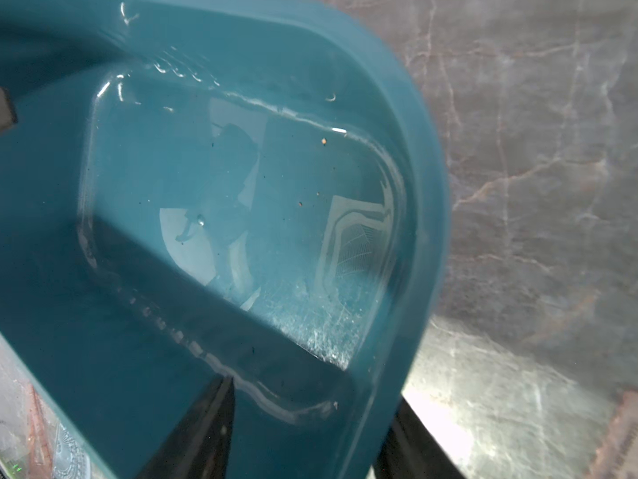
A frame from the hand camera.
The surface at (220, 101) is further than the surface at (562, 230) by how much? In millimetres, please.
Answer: My estimate is 38 millimetres.
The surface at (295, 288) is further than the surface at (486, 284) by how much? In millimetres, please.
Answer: My estimate is 24 millimetres.
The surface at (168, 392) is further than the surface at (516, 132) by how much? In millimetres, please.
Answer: My estimate is 42 millimetres.
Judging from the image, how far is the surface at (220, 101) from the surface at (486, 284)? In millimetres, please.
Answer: Roughly 144 millimetres.
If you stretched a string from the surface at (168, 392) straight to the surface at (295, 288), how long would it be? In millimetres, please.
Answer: Approximately 86 millimetres.
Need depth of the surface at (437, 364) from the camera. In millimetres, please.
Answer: Its depth is about 131 millimetres.
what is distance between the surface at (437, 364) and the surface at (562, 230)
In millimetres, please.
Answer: That's roughly 66 millimetres.
